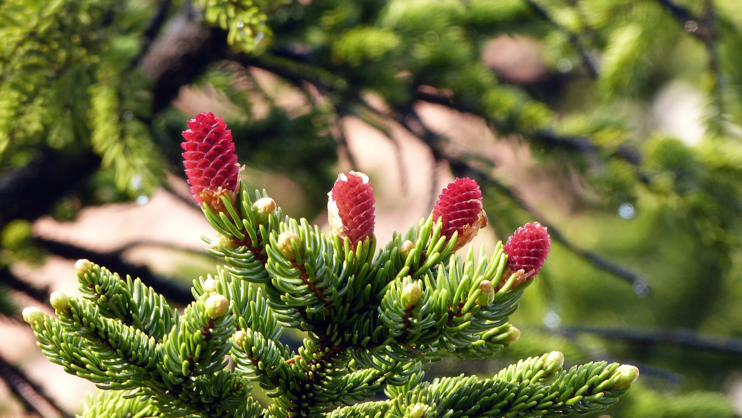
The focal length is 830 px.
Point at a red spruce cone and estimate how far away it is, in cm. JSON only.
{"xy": [210, 160], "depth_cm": 18.5}
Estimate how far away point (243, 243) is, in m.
0.189
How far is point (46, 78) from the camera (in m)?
0.254
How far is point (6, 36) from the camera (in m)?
0.244
